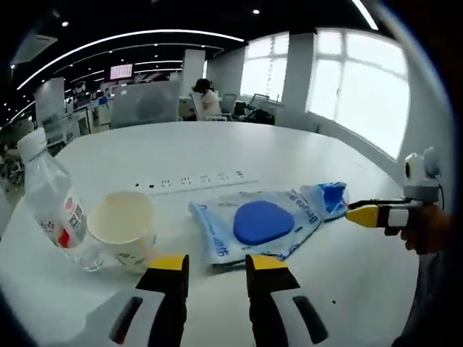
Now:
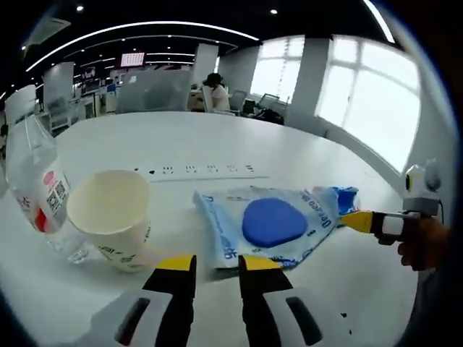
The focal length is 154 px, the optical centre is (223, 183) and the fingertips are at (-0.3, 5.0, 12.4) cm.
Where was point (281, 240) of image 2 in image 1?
[268, 238]
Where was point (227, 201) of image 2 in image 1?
[218, 207]
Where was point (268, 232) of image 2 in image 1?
[256, 231]
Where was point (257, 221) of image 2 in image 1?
[247, 223]
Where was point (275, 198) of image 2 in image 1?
[263, 200]
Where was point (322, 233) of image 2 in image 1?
[309, 228]
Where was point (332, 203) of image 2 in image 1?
[318, 200]
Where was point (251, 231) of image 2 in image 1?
[241, 232]
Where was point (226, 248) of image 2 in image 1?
[219, 247]
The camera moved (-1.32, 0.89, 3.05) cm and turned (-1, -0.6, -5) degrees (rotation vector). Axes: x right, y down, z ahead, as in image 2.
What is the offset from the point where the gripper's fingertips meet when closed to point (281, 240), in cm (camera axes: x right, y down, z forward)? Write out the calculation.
Same point in image 1: (268, 238)
Lens distortion: too large to triangulate
Depth by eye ≈ 18.1 cm
Right of the camera ≈ 7.4 cm
Down from the camera ≈ 7.4 cm
Offset = (right, down, depth) − fingertips = (7.4, 7.4, 18.1) − (-0.3, 5.0, 12.4) = (7.7, 2.4, 5.7) cm
If I closed now, would that point be between the fingertips? no
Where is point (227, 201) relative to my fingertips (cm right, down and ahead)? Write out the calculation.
Same point in image 1: (218, 207)
Lens distortion: small
Without the rotation = (218, 207) rotated by (1, 0.6, 5) degrees = (218, 204)
Disparity in x = 218 − 227 = -9 px, too small to triangulate
Depth by eye ≈ 21.9 cm
Right of the camera = (x − centre x) × depth / focal length = (227 − 223) × 21.9 / 154 = 0.6 cm
Down from the camera = (y − centre y) × depth / focal length = (201 − 183) × 21.9 / 154 = 2.6 cm
Offset = (right, down, depth) − fingertips = (0.6, 2.6, 21.9) − (-0.3, 5.0, 12.4) = (0.9, -2.4, 9.5) cm
If I closed now, would that point be between the fingertips? no
